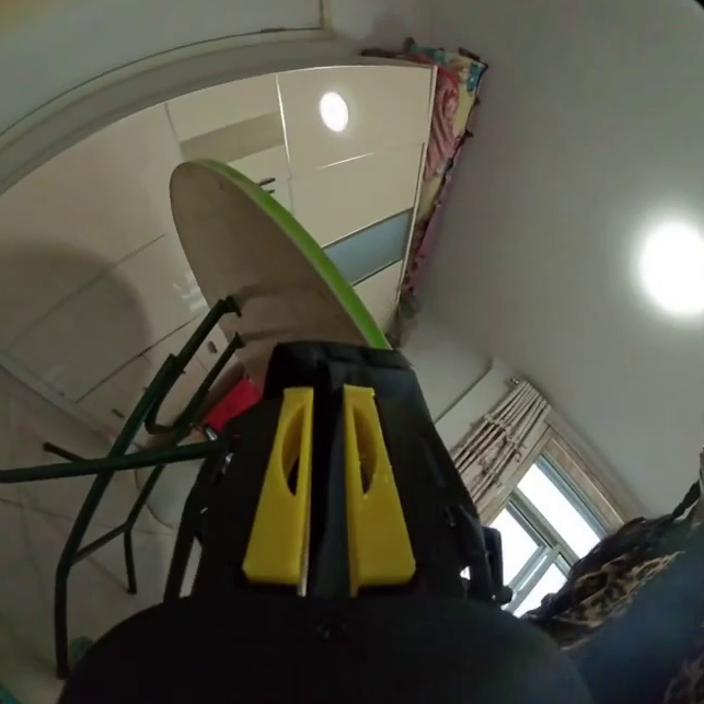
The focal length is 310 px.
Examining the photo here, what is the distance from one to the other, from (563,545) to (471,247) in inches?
109.58

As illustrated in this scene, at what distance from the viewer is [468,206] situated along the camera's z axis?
210.1cm

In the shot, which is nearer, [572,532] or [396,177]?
[396,177]

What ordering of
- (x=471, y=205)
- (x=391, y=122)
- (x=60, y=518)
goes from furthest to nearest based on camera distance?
1. (x=471, y=205)
2. (x=391, y=122)
3. (x=60, y=518)

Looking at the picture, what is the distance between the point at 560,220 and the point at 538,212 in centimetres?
15.2

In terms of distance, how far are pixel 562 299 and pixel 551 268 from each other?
9.60 inches

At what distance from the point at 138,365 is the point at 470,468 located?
2.293m

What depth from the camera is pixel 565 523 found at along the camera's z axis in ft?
7.913

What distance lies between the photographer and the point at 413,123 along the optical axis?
1316 millimetres

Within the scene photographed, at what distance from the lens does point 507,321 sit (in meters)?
2.535

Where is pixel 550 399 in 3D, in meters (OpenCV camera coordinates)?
(1.899, 0.387, 2.605)

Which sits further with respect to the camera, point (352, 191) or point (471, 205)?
point (471, 205)

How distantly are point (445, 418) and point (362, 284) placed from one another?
1.399 m

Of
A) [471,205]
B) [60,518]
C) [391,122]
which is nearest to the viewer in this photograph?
[60,518]

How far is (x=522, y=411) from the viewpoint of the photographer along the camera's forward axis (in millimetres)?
2522

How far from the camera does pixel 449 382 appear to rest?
2901 millimetres

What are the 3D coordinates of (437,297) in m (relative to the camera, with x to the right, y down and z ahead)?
(0.853, -0.553, 3.033)

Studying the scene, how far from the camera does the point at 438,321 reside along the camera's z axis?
10.730 ft

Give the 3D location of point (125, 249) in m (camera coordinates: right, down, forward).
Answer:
(-0.724, -0.364, 0.814)

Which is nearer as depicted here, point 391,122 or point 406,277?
point 391,122

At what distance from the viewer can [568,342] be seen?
2.119 m

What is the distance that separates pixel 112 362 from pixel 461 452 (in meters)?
2.373

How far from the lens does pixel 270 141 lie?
3.121 feet
